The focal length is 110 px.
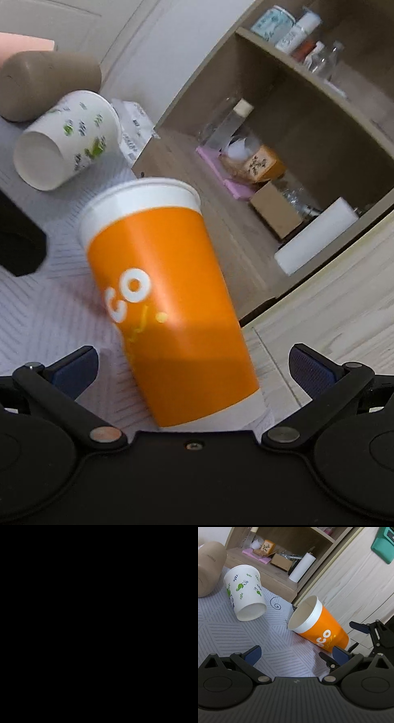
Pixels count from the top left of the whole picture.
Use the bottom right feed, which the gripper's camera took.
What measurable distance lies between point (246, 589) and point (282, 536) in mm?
692

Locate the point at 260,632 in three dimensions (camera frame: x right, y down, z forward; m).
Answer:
(-0.060, 0.013, 0.184)

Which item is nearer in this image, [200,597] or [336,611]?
[200,597]

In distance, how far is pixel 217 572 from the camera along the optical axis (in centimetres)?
13.1

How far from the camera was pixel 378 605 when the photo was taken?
505 millimetres

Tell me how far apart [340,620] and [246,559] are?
616 millimetres

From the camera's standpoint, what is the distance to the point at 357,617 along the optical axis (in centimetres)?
58.0

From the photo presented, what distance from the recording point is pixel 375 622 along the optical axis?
0.20 meters

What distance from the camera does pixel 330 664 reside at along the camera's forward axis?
18.1cm

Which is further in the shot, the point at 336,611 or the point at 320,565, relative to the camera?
the point at 336,611

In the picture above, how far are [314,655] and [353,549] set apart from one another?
43.7 cm

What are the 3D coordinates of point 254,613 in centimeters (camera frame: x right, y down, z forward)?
(-6.7, -1.8, 17.6)

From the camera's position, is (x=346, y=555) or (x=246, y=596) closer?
(x=246, y=596)

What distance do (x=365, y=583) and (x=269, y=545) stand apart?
0.59 meters

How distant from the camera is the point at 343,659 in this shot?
4.53 inches

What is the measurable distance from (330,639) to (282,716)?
18.5 centimetres

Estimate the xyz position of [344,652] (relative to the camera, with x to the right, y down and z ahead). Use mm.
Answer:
(54, 31, 115)

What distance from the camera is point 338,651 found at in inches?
4.98

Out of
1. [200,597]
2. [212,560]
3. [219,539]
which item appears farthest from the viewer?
[219,539]

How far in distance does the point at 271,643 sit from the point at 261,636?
22mm

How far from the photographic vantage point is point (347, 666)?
7.2 centimetres

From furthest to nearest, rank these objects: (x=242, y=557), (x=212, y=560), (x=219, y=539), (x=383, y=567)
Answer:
(x=219, y=539), (x=242, y=557), (x=383, y=567), (x=212, y=560)

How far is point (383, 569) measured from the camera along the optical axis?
363 mm
